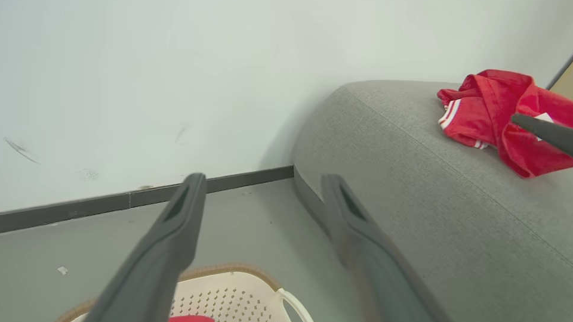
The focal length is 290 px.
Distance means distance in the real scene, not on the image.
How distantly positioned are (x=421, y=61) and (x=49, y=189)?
911 millimetres

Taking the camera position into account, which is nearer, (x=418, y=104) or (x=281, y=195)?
(x=418, y=104)

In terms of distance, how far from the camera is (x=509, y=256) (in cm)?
39.7

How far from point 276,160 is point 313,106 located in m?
0.18

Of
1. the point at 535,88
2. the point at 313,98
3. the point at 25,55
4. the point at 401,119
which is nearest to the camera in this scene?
the point at 25,55

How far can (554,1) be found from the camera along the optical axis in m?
0.97

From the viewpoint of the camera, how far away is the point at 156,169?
59.9cm

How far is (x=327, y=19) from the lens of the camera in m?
0.56

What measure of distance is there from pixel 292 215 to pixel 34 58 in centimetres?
59.9

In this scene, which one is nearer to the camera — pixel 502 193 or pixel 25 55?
pixel 25 55

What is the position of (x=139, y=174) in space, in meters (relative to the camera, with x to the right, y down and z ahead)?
(-0.299, 0.028, 0.585)

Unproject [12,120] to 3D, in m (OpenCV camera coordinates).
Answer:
(-0.399, -0.058, 0.392)

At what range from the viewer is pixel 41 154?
44.8 cm

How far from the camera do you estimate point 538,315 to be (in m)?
0.38

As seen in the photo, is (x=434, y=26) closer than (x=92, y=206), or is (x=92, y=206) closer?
(x=92, y=206)

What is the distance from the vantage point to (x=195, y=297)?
0.42 m

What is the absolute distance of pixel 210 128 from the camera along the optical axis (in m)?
0.60

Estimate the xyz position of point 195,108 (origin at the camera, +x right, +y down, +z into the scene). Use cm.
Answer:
(-17.3, -10.0, 54.6)

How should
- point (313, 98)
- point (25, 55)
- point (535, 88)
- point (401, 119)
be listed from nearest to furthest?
point (25, 55), point (535, 88), point (401, 119), point (313, 98)

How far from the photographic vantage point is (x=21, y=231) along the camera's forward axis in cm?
50.8

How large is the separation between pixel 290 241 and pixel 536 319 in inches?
17.08

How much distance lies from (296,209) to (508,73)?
523mm

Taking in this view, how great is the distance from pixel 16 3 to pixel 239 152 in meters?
0.48
